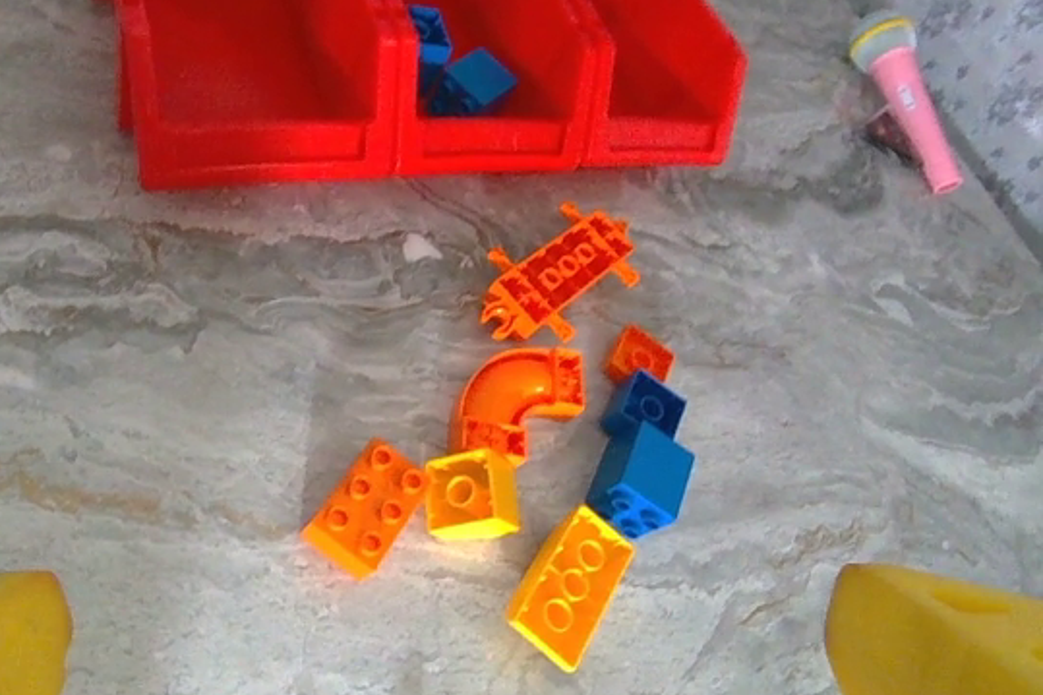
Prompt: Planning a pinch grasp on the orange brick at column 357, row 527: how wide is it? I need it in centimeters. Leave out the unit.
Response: 3.0

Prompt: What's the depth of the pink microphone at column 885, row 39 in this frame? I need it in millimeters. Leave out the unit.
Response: 664

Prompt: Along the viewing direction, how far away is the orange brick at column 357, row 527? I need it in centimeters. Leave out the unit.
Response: 30.0

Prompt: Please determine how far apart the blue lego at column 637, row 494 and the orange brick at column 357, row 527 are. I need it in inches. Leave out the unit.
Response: 5.1

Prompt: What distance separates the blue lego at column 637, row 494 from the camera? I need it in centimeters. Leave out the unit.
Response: 34.2

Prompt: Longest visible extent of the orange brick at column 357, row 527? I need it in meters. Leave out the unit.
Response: 0.050

